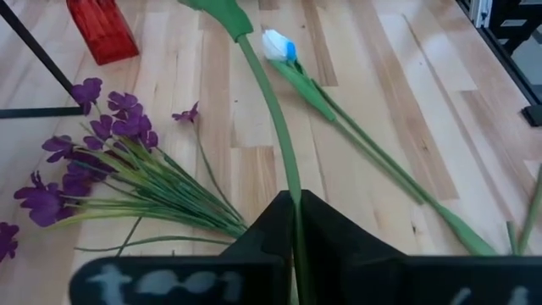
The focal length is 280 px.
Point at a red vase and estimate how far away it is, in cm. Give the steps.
Location: (96, 15)
Endpoints: (83, 37), (123, 17)
Apparent size = sqrt((123 - 83)**2 + (37 - 17)**2) = 45 px
Physical size ~ 5.1 cm
Distance = focal length * physical size / apparent size = 280 * 5.1 / 45 = 31.7 cm
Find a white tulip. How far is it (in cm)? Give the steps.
Location: (279, 47)
Endpoints: (263, 45), (295, 45)
Apparent size = 295 - 263 = 32 px
Physical size ~ 3.7 cm
Distance = focal length * physical size / apparent size = 280 * 3.7 / 32 = 32.4 cm
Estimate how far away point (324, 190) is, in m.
0.265
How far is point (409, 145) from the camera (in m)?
0.296
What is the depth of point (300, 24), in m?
0.391
